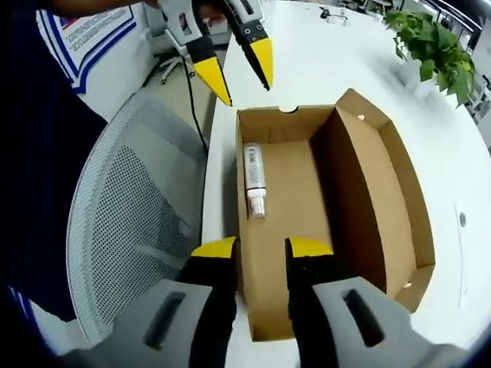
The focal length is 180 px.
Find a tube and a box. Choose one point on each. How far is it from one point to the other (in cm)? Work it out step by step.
Tube: pixel (255, 177), depth ≈ 26.8 cm
Box: pixel (288, 222), depth ≈ 26.0 cm
Difference across the image ≈ 8.5 cm
Depth difference = 26.8 - 26.0 = 0.8 cm
Distance = sqrt(difference across the image^2 + depth difference^2) = sqrt(8.5^2 + 0.8^2) = 8.5 cm
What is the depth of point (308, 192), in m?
0.283
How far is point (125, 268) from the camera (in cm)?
14.9
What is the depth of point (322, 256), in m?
0.077
